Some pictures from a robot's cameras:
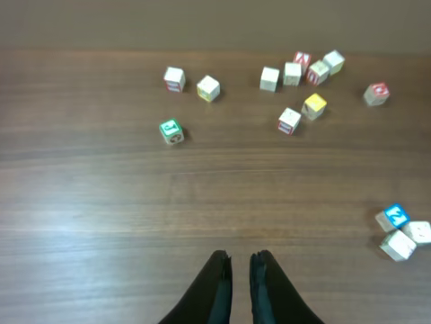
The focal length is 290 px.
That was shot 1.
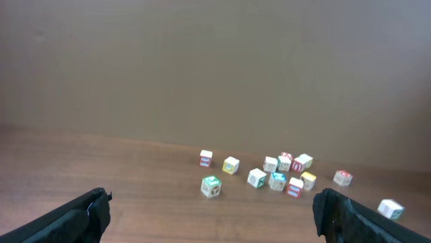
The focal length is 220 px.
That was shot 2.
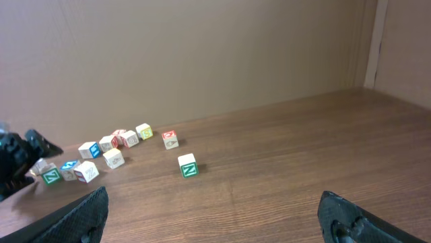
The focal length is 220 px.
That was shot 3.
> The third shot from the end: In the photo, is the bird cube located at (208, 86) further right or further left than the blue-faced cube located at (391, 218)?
left
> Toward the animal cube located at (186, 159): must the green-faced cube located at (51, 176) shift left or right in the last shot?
right
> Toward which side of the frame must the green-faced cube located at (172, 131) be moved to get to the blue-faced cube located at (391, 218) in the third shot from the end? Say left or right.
right
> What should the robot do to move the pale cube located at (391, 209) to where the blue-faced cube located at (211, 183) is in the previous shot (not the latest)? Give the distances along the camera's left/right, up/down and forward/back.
15.9 inches left; 2.8 inches up; 1.4 inches back
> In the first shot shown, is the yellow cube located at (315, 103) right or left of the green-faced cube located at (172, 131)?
right
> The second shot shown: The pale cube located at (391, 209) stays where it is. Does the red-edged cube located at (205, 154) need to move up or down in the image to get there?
down
